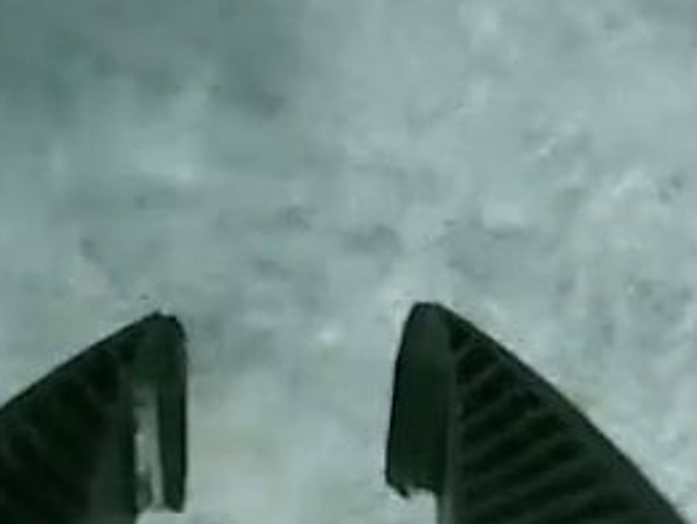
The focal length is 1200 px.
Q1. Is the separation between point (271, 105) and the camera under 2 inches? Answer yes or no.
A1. No.

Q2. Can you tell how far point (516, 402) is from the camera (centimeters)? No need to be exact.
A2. 12

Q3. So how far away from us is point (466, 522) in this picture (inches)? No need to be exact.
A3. 4

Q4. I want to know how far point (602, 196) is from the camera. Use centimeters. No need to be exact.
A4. 15

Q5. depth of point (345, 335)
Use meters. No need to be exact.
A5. 0.15

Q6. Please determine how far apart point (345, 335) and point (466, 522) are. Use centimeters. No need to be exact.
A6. 5

